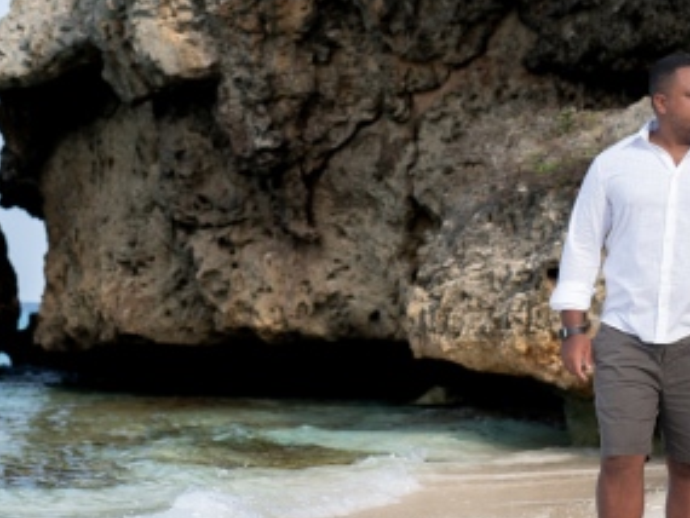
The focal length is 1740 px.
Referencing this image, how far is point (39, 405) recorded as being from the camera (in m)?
18.0

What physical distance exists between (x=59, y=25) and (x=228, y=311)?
3.67 m

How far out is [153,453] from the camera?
42.0 feet

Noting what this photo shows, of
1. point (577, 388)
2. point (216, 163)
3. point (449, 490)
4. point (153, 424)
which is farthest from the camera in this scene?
point (216, 163)

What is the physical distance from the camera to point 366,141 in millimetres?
17657

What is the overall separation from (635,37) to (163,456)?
5940mm

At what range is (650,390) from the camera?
216 inches

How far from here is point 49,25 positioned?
1902 cm

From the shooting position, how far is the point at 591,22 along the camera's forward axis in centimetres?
1571

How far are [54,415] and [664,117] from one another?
39.1 feet

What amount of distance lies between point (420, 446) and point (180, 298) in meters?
7.35

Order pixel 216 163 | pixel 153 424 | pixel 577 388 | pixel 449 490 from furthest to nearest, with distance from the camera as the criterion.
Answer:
1. pixel 216 163
2. pixel 153 424
3. pixel 577 388
4. pixel 449 490

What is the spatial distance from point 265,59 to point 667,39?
13.2ft

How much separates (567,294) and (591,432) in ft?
23.4

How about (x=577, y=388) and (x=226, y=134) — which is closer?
(x=577, y=388)

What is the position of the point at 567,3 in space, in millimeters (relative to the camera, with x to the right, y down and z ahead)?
(2021, -2319, 15723)

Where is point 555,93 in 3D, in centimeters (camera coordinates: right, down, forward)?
(199, -157, 1642)

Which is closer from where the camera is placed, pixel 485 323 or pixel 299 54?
pixel 485 323

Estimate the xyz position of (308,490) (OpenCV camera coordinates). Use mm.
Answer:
(-214, 1332, 10164)

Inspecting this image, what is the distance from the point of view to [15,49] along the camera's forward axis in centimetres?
1933

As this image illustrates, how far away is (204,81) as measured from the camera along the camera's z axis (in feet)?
58.0

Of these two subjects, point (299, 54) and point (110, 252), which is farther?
point (110, 252)

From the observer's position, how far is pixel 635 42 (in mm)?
15571
